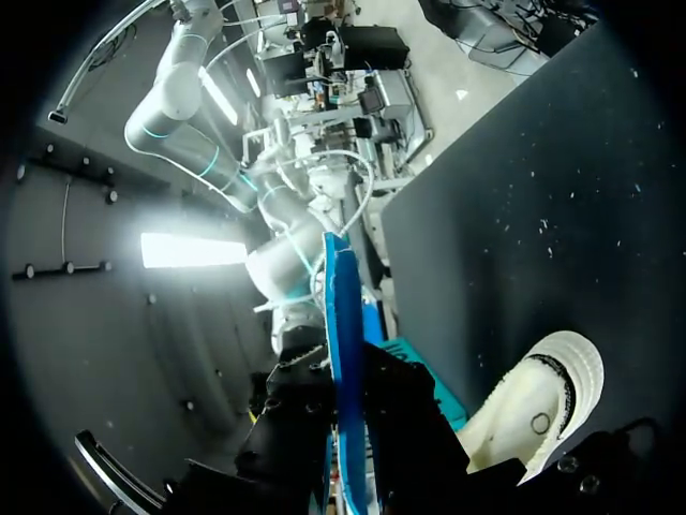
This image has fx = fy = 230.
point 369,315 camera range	1454 millimetres
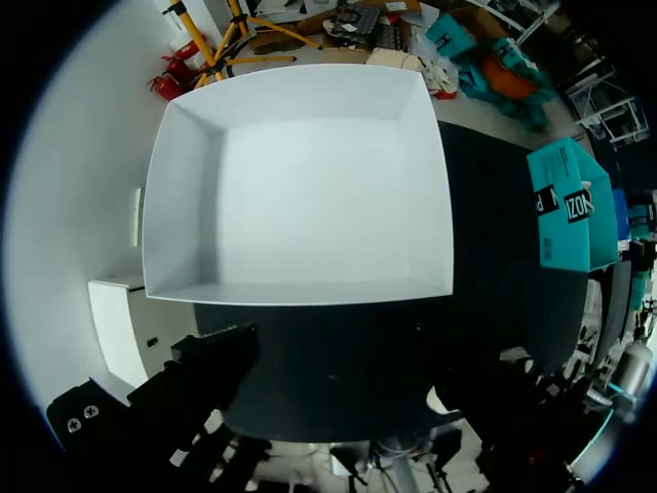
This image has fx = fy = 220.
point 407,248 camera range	344 millimetres
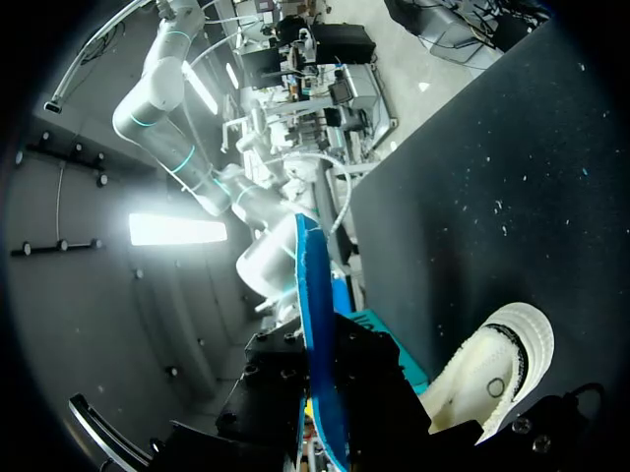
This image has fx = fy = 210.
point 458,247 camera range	186 millimetres
